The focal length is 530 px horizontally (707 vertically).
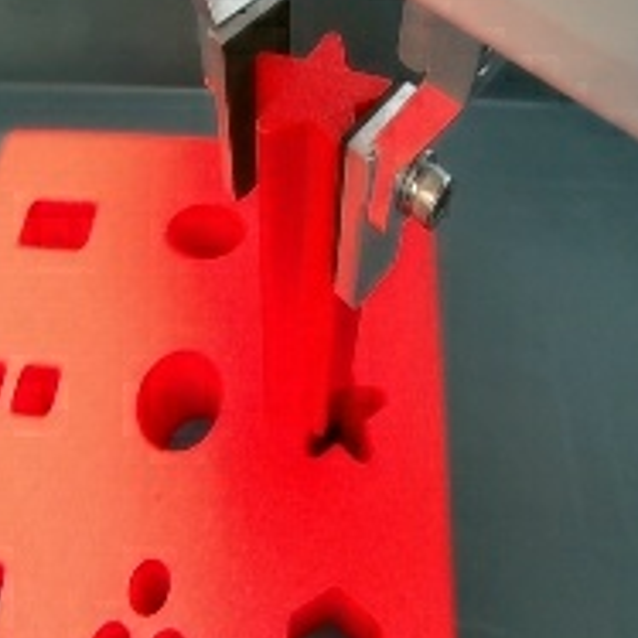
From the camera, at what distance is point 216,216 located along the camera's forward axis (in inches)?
10.52

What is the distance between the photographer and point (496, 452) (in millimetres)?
269

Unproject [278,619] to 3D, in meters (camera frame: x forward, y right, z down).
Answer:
(0.184, -0.014, 0.079)

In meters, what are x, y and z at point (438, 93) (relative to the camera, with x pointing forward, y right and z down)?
(0.104, 0.023, -0.032)

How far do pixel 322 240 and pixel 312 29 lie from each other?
0.810ft

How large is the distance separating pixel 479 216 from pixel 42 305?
24.8 cm

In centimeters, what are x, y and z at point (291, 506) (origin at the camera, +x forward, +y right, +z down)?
(20.2, -1.1, 5.4)

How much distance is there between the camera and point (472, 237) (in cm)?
32.6

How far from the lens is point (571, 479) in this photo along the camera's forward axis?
264mm

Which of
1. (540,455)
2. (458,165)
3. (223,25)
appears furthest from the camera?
(458,165)

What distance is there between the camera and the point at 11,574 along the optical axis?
7.30 inches

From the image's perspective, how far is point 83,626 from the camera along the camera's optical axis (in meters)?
0.18

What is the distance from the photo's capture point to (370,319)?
239mm

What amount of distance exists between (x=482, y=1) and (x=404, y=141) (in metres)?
0.04

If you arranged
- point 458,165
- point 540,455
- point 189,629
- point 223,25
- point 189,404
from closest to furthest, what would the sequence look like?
point 223,25 → point 189,629 → point 189,404 → point 540,455 → point 458,165

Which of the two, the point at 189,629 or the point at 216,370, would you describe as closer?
the point at 189,629

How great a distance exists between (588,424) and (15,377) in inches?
10.74

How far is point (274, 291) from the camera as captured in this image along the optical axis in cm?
14.7

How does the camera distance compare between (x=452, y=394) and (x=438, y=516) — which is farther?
(x=452, y=394)

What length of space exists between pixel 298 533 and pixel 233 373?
0.190ft

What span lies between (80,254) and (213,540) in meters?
0.13

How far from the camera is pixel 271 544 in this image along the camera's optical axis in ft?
0.64

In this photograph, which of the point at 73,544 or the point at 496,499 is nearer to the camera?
the point at 73,544
